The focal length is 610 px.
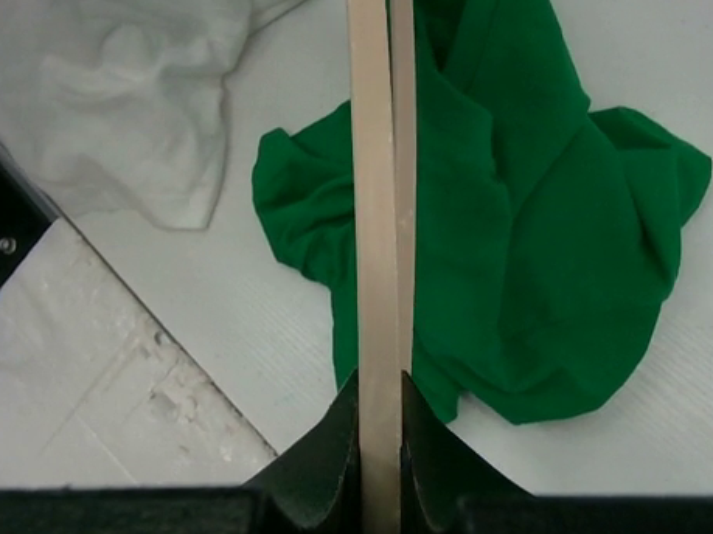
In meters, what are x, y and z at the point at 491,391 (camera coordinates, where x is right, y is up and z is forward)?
(0.073, -0.067, 0.323)

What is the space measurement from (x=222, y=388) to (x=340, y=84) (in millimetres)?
238

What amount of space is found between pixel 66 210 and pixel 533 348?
38.8 cm

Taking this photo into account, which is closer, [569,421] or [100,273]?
[569,421]

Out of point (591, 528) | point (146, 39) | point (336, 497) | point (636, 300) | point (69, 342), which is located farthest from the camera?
point (69, 342)

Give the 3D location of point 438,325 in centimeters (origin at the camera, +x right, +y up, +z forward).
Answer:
(4.4, -3.1, 31.9)

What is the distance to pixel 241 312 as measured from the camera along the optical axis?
1.460 feet

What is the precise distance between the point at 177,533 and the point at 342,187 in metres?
0.389

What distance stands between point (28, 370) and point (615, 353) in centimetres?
43.2

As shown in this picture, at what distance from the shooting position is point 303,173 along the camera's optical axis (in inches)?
16.86

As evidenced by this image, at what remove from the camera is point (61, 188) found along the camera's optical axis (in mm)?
486

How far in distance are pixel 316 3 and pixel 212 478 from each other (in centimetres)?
36.1

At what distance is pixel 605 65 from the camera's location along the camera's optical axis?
15.80 inches

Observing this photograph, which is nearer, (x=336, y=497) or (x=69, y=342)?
(x=336, y=497)

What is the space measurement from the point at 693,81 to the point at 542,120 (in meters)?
0.118

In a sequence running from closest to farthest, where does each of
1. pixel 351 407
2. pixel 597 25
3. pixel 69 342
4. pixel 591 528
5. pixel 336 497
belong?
1. pixel 591 528
2. pixel 336 497
3. pixel 351 407
4. pixel 597 25
5. pixel 69 342

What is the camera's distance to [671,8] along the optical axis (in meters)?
0.395

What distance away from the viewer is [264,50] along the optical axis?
1.594 ft

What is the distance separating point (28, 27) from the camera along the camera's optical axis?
40.7cm

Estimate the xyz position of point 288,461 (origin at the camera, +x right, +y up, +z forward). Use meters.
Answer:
(-0.010, -0.029, 0.090)

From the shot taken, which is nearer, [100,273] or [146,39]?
[146,39]

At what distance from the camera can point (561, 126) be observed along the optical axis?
0.346m

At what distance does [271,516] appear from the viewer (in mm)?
40
